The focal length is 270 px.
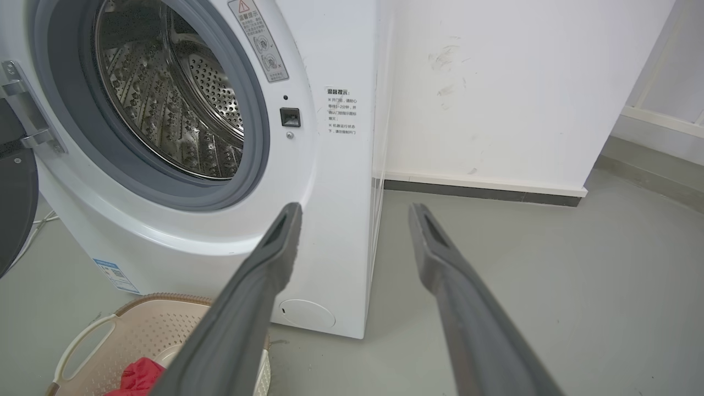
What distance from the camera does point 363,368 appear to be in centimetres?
53.8

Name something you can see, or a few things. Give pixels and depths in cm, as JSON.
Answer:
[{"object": "basket", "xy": [110, 335], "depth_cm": 45.6}, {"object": "clothes", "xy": [138, 374], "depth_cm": 44.2}]

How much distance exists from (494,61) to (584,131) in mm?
355

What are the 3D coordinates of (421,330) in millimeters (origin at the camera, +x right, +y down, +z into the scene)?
(156, 304, 600)

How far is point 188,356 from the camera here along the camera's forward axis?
2.19 inches

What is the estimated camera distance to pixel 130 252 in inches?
20.57

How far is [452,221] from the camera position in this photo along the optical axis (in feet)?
2.924

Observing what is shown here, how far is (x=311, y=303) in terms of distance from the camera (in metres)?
0.509

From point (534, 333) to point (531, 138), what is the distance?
568mm

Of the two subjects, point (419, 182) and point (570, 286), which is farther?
point (419, 182)

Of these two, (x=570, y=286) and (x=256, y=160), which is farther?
(x=570, y=286)

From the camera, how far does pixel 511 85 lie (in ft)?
2.503

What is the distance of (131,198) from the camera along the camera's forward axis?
459 millimetres

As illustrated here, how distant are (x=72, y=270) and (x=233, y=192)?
2.464ft

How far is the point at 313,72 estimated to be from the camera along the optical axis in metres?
0.264

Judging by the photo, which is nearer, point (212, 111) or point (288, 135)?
point (288, 135)

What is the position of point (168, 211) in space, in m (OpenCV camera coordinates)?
(-0.316, 0.028, 0.461)

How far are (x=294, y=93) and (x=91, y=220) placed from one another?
494 mm
